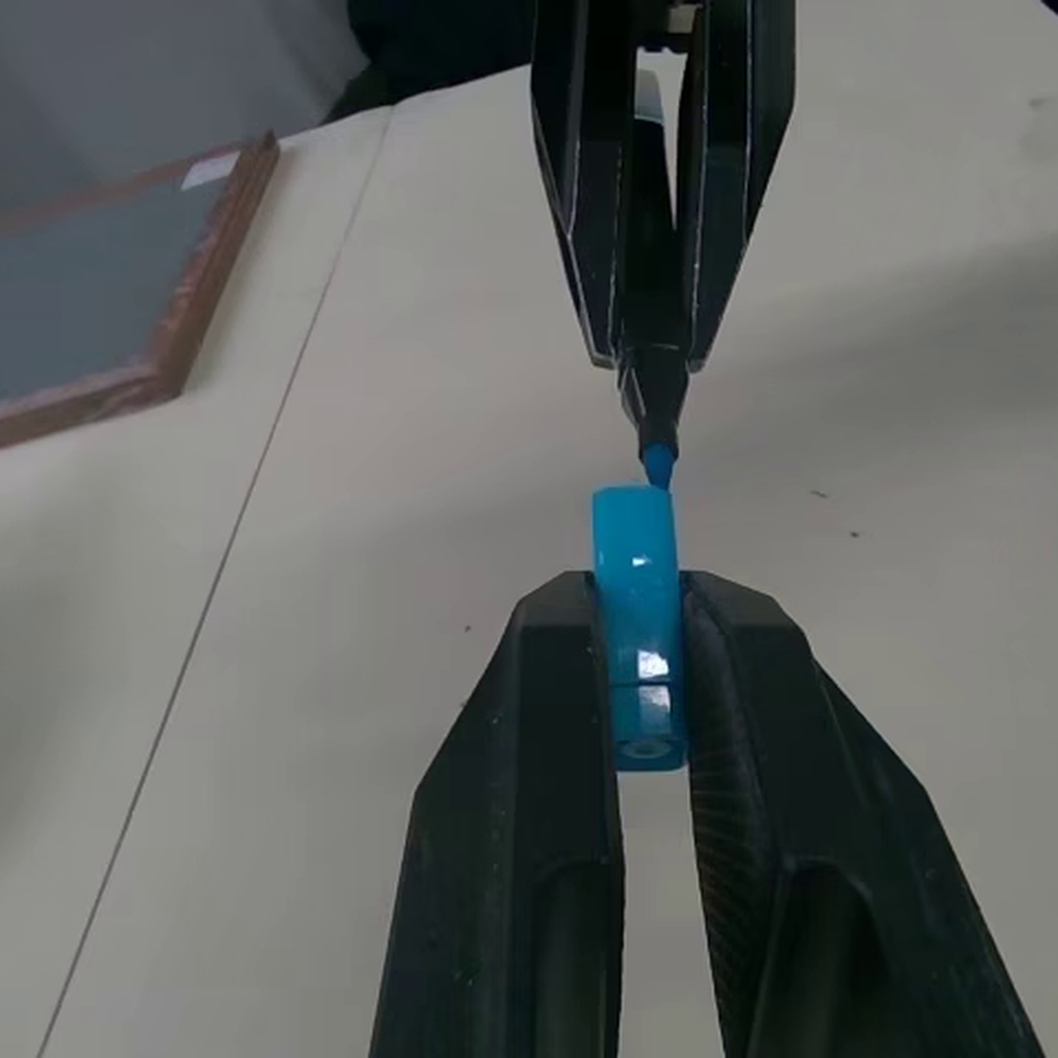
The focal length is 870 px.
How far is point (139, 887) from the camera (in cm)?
22.9
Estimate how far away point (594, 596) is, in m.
0.093
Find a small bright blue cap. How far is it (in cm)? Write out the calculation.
Position in the image: (640, 594)
Opposite edges: (628, 485), (653, 770)
Size in pixels = sqrt((653 - 628)^2 + (770 - 485)^2) = 286 px
True size ≈ 3.2 cm
Depth = focal length * true size / size in pixels = 870 * 3.2 / 286 = 9.7 cm
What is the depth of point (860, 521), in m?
0.239
